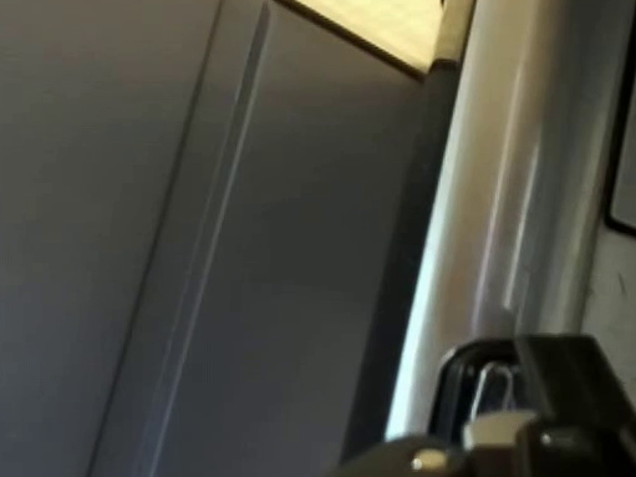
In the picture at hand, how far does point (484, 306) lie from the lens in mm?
182

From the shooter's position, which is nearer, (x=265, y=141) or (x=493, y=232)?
(x=493, y=232)

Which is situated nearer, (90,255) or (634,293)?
(634,293)

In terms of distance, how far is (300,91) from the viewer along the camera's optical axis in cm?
33.3

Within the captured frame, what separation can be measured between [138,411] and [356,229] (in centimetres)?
10.5

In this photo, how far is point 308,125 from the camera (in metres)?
0.333

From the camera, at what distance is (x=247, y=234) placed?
1.026 ft

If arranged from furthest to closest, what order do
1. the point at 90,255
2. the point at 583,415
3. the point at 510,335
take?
the point at 90,255
the point at 510,335
the point at 583,415

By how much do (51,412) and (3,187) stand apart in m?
0.066

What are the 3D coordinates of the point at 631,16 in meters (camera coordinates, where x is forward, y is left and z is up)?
(0.202, -0.070, 0.049)

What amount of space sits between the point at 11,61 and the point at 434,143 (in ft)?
0.449

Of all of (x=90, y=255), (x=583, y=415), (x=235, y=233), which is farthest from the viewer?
(x=235, y=233)

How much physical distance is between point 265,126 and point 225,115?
0.015m

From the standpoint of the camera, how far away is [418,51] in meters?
0.349

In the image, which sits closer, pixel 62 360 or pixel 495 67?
pixel 495 67

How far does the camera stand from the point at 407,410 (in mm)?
182

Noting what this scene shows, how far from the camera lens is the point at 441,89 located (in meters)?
0.226

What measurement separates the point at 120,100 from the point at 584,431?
208 mm

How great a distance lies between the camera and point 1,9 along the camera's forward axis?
0.281 m

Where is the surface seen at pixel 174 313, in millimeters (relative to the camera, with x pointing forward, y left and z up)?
(294, 45, -24)

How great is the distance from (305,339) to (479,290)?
0.142m

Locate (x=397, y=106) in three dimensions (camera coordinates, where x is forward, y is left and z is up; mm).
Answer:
(357, -31, 51)

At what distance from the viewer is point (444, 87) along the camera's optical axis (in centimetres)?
22.3
